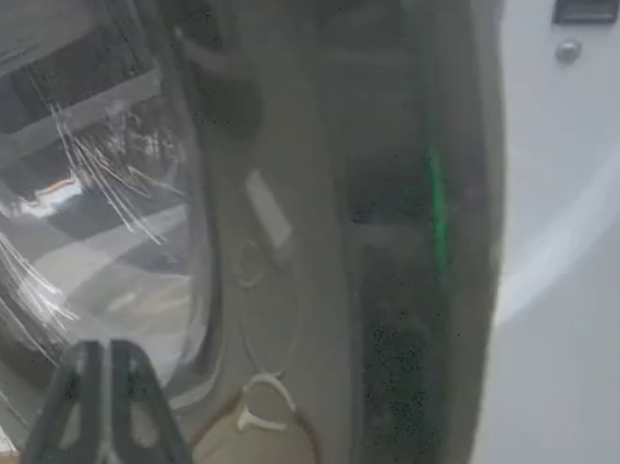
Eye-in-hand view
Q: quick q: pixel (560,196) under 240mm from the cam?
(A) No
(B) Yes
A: (A)
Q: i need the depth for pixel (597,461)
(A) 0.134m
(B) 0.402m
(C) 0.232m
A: (B)
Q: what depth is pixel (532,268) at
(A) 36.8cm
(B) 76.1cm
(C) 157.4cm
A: (A)
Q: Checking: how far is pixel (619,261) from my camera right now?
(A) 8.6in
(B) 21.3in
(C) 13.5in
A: (C)
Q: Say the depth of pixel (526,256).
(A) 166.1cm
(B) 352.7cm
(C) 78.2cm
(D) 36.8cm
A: (D)
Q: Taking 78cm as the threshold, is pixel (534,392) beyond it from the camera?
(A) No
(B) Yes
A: (A)
